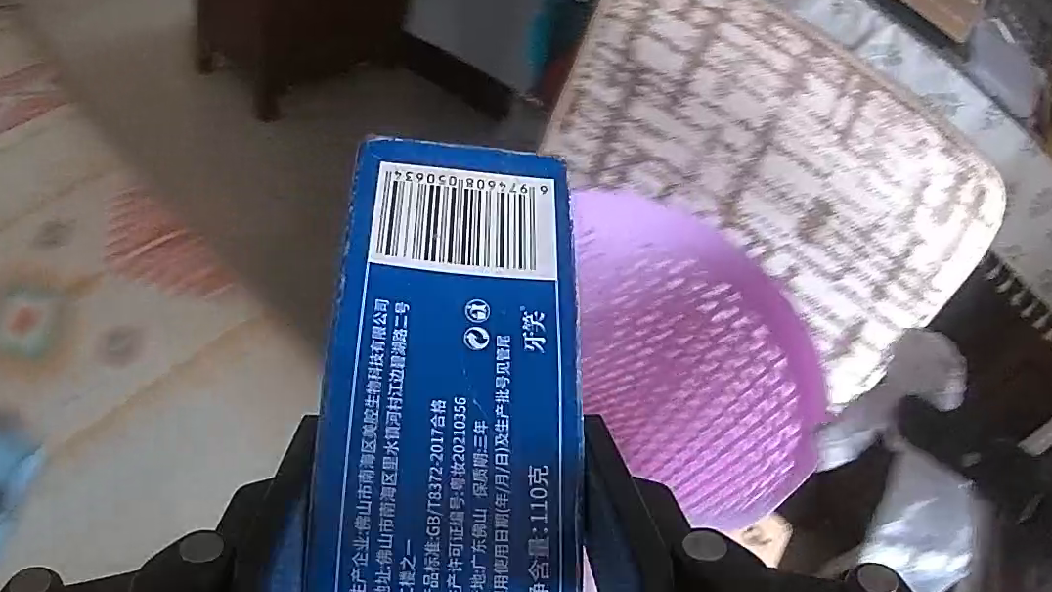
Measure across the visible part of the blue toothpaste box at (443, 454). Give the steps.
Physical span ~ 4.6 cm
Opposite edges: (314, 452), (583, 458)
Span in the image = sqrt((583 - 314)**2 + (458 - 452)**2) = 269 px
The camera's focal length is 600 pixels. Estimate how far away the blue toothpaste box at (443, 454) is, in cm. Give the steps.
Depth = focal length * physical span / span in the image = 600 * 4.6 / 269 = 10.3 cm
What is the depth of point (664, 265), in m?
0.386
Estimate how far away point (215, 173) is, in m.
1.404
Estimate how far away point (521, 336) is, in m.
0.109
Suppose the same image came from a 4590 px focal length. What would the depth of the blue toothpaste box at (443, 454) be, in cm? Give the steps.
Depth = focal length * physical span / span in the image = 4590 * 4.6 / 269 = 78.5 cm
